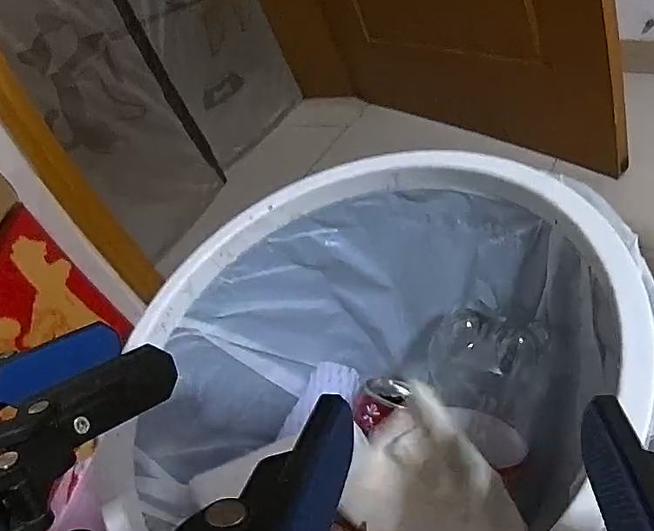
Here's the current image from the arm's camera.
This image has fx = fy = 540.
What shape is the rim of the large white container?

Round

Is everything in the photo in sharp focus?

No, the image is somewhat soft, and the pale item near the bottom centre looks blurred.

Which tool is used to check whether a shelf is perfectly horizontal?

A spirit level

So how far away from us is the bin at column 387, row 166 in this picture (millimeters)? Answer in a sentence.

From the look of it, the bin at column 387, row 166 is 273 mm from the camera.

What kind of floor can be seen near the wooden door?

A light tiled floor

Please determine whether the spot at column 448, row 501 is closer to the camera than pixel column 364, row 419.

yep

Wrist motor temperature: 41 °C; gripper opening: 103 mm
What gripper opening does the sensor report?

103 mm

